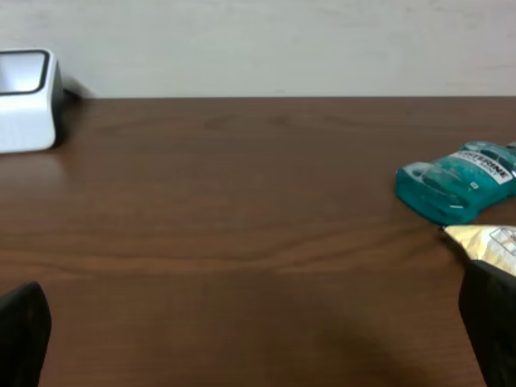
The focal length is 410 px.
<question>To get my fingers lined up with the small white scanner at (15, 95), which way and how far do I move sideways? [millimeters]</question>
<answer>left by 245 millimeters</answer>
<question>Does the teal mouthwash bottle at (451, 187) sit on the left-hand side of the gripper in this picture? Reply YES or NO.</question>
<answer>NO</answer>
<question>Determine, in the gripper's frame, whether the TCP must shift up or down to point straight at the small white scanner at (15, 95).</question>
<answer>down</answer>
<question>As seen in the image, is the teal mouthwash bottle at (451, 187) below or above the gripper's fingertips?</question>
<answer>above</answer>
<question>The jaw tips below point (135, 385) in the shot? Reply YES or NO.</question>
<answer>NO</answer>
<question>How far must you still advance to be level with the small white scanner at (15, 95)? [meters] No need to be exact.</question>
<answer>0.35 meters</answer>
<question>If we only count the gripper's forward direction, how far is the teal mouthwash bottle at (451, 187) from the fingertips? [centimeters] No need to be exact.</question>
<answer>25 centimeters</answer>
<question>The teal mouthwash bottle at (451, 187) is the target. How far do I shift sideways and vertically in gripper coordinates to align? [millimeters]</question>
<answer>right by 187 millimeters / down by 104 millimeters</answer>
